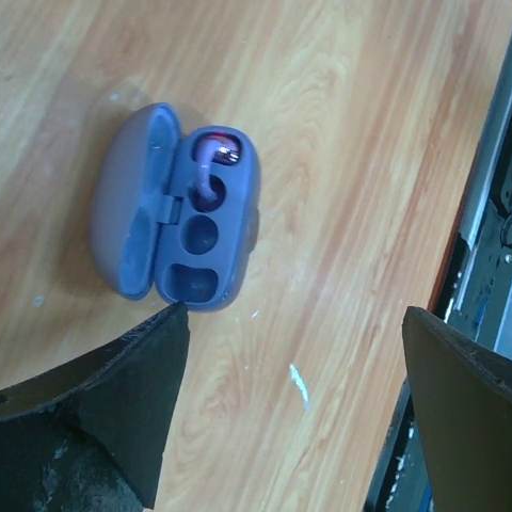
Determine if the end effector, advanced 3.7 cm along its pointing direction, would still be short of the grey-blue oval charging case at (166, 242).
no
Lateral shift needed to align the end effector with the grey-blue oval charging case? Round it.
4 cm to the left
